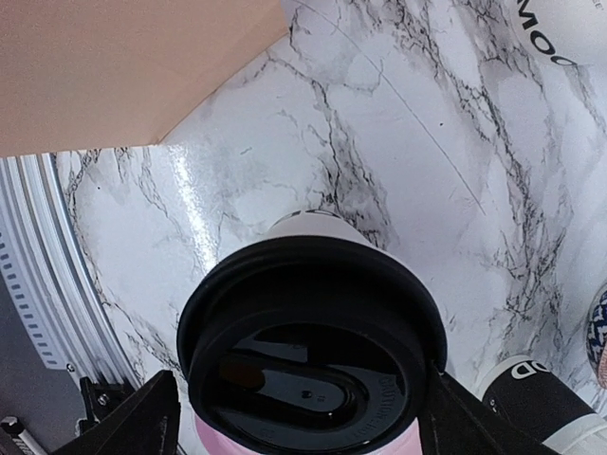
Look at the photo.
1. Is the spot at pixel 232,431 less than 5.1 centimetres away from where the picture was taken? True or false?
false
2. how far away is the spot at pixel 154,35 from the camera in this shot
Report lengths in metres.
Looks like 0.087 metres.
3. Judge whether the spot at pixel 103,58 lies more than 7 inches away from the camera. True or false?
false
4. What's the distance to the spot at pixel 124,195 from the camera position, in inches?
Looks like 8.1 inches.
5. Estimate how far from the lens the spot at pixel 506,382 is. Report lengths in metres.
I'd say 0.200 metres.
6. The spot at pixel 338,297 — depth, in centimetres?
8.0 centimetres or so.
